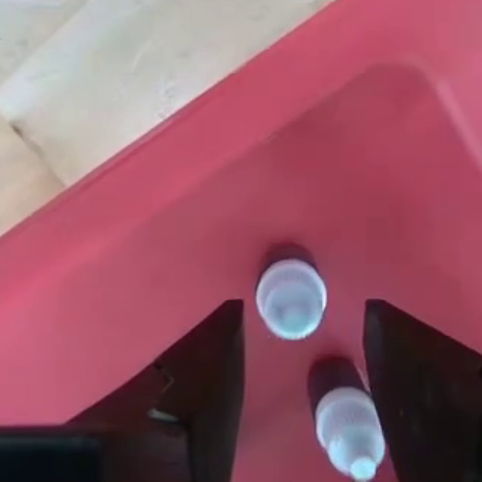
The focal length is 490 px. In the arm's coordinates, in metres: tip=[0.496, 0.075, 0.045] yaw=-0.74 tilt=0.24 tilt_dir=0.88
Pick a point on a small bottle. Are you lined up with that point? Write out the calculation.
Small bottle: at (340, 402)
Going straight down, the gripper lands at: (311, 313)
Gap right in the image ~ 0.009 m
Gap up in the image ~ -0.026 m
Image right, in the arm's axes = (cos(yaw), sin(yaw)) = (cos(-0.74), sin(-0.74)) = (0.738, -0.674)
Image up, in the arm's axes = (-sin(yaw), cos(yaw)) = (0.674, 0.738)
Move = gap right * image right + gap up * image up = 0.009 * (0.738, -0.674) + (-0.026) * (0.674, 0.738) = (-0.011, -0.025) m
Target = tip + move = (0.496, 0.075) + (-0.011, -0.025) = (0.485, 0.050) m
Length of the move = sqrt((-0.011)**2 + (-0.025)**2) = 0.027 m
Lined up (within 0.02 m)? 0.027 >= 0.02, so no
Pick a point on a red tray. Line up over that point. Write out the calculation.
Red tray: at (443, 141)
Going straight down, the gripper lands at: (311, 313)
Gap right in the image ~ 0.044 m
Gap up in the image ~ 0.045 m
Image right, in the arm's axes = (cos(yaw), sin(yaw)) = (cos(-0.74), sin(-0.74)) = (0.738, -0.674)
Image up, in the arm's axes = (-sin(yaw), cos(yaw)) = (0.674, 0.738)
Move = gap right * image right + gap up * image up = 0.044 * (0.738, -0.674) + 0.045 * (0.674, 0.738) = (0.063, 0.004) m
Target = tip + move = (0.496, 0.075) + (0.063, 0.004) = (0.559, 0.079) m
Length of the move = sqrt(0.063**2 + 0.004**2) = 0.063 m
Lined up already (within 0.02 m)? 0.063 >= 0.02, so no
